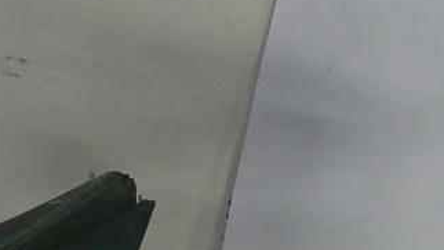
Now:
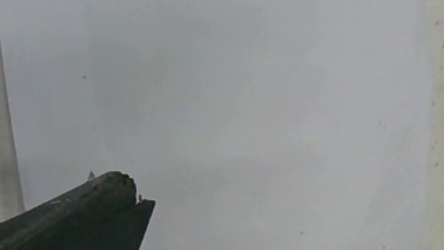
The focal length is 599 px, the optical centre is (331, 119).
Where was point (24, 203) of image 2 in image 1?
[232, 174]
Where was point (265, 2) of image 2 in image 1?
out of view
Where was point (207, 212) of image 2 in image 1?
[383, 237]
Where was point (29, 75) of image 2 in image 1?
[285, 50]
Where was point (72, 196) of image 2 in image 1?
on the gripper
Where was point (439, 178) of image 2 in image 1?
out of view
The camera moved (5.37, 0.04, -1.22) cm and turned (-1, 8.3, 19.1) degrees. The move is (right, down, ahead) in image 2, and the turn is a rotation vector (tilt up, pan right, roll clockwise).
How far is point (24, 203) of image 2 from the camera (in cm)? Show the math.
Match in image 1: (232, 174)
Lens distortion: small
Without the rotation = (232, 174) rotated by (1, -8.3, -19.1) degrees = (165, 210)
Parallax in x = 165 - 24 = 141 px
Pixels from centre = 165 - 331 = -166 px
Depth = (focal length · move right - pixels from centre · move ahead) / parallax = (599 · 5.37 - (-166) · (-1.22)) / 141 = (3216.63 - 202.52) / 141 = 3014.11 / 141 = 21.4 cm
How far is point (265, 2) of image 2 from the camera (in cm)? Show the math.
Match in image 1: out of view, so can't triangulate
Depth by eye ≈ 26.2 cm
